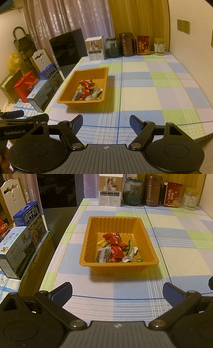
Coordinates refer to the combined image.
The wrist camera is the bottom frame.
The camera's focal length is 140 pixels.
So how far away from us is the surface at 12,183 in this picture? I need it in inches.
40.2 in

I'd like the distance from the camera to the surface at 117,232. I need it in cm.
52.7 cm

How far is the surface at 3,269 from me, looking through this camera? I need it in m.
0.668 m

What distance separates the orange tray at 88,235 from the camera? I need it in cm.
44.7 cm

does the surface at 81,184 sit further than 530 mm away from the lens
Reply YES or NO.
YES

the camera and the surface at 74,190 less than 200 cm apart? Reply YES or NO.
YES

